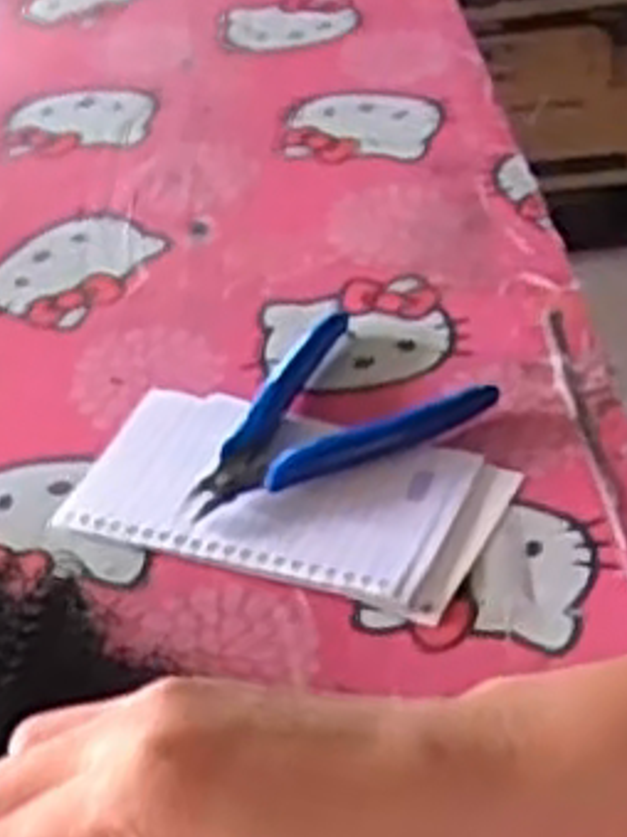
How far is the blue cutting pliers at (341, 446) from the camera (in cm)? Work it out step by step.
Edges: (191, 493), (500, 397)
Actual size parallel to the image plane ≈ 12.1 cm
Apparent size = sqrt((500 - 191)^2 + (493 - 397)^2) = 324 px
Focal length ≈ 1520 px
Distance from the camera = focal length * actual size / apparent size = 1520 * 12.1 / 324 = 56.8 cm
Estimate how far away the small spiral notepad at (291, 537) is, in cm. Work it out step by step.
Edges: (104, 450), (485, 545)
Actual size parallel to the image plane ≈ 14.2 cm
Apparent size = sqrt((485 - 104)^2 + (545 - 450)^2) = 393 px
Distance from the camera = focal length * actual size / apparent size = 1520 * 14.2 / 393 = 54.9 cm
